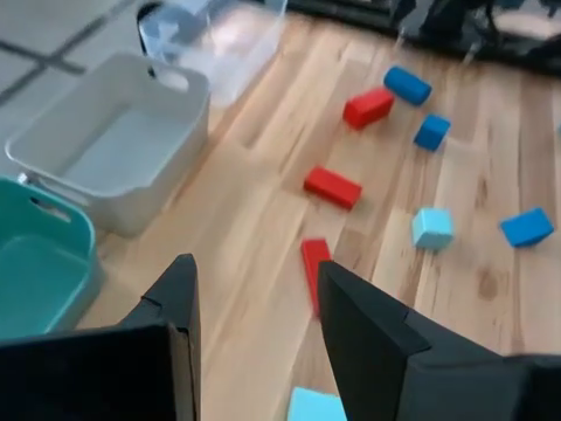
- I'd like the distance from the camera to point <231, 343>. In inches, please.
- 13.0 in.
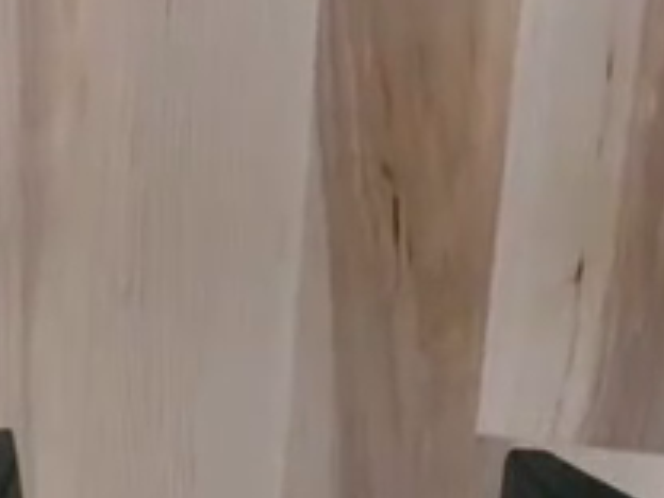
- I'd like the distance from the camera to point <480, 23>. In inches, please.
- 9.0 in.
